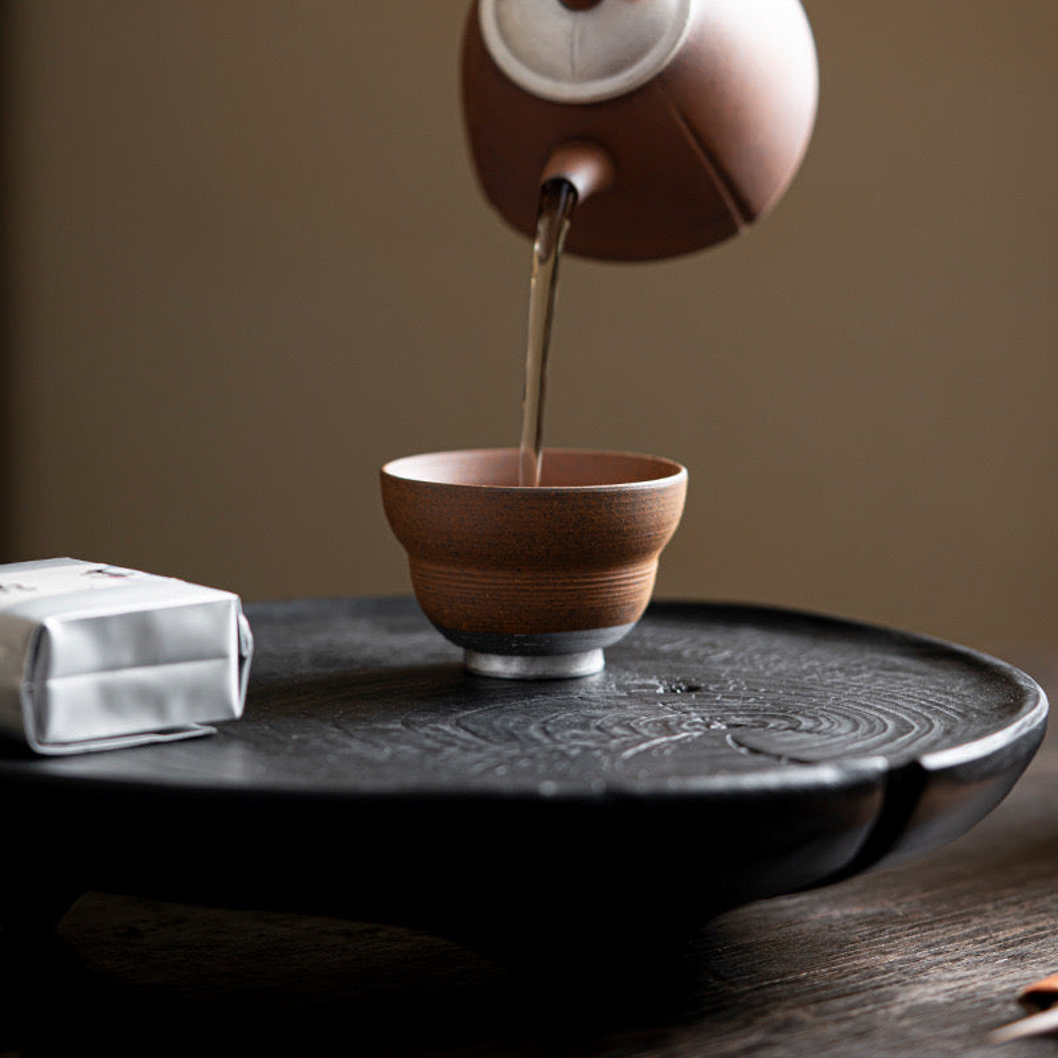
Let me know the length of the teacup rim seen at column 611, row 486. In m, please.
About 0.071 metres, I think.
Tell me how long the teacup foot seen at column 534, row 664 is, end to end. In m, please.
Around 0.032 metres long.
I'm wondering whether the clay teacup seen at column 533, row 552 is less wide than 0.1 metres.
Yes.
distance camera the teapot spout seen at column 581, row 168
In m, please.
I'd estimate 0.548 metres.
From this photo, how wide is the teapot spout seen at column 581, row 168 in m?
Best guess: 0.016 metres.
